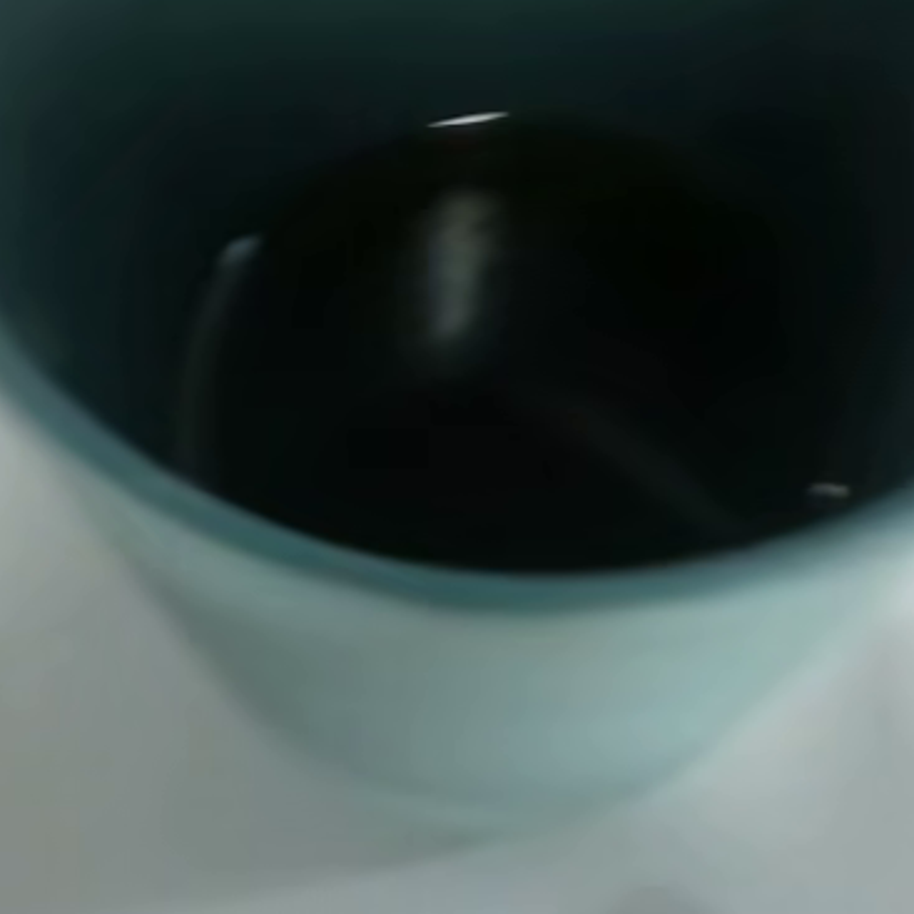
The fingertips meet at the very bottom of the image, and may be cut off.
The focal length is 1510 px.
Input: How far does the hand need to go straight ahead to be even with the dark beverage at (509, 342)? Use centimetres. Answer in a sentence.
Output: Only counting the approach direction, the dark beverage at (509, 342) is forward of the fingertip plane by 9.3 centimeters.
Input: Determine the lateral and vertical displacement of the end effector required to align it with the dark beverage at (509, 342) in the gripper frame. Use centimetres. Answer in a sentence.
Output: The alignment correction needed for the dark beverage at (509, 342) in the gripper frame is 0.0 centimeters to the left and 2.0 centimeters up.
